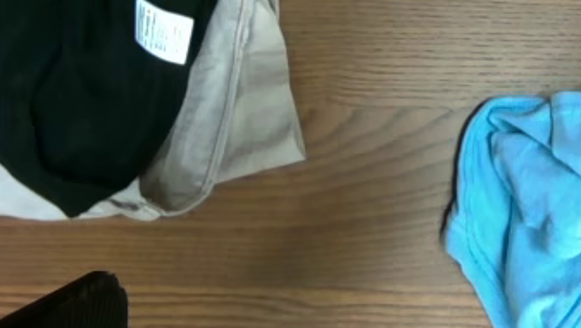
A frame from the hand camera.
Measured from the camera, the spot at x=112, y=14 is 31.0 cm away.
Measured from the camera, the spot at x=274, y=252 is 39.8 cm away.
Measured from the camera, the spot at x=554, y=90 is 35.9 cm away.
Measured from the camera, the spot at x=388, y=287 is 38.7 cm away.
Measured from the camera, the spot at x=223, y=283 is 40.5 cm away.
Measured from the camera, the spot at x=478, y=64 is 36.6 cm away.
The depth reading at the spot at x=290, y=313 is 39.9 cm.
